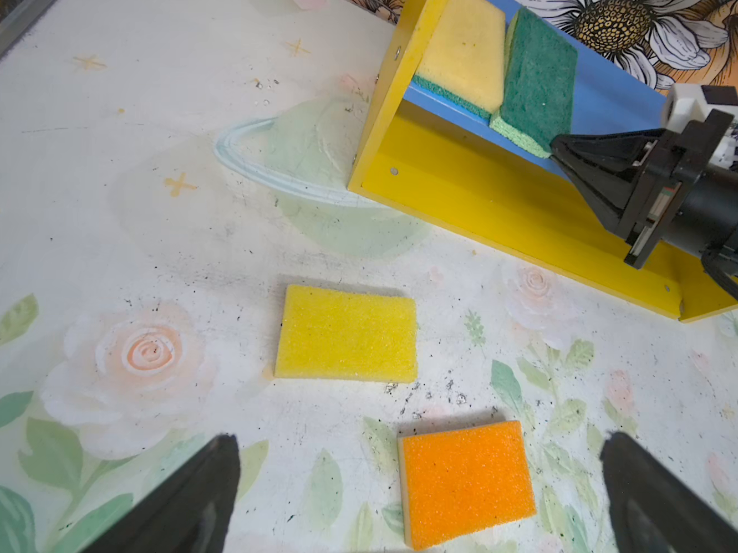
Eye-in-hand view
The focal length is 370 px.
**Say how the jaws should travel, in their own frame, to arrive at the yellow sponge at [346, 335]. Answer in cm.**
Left 6.0 cm, down 11.5 cm and forward 18.6 cm.

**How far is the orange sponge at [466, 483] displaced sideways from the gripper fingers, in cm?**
Right 3.7 cm.

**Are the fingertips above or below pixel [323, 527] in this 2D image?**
Above.

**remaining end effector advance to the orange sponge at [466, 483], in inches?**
5.0 in.

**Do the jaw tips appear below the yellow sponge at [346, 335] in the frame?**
Yes.

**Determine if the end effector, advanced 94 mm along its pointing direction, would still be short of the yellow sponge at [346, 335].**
Yes.

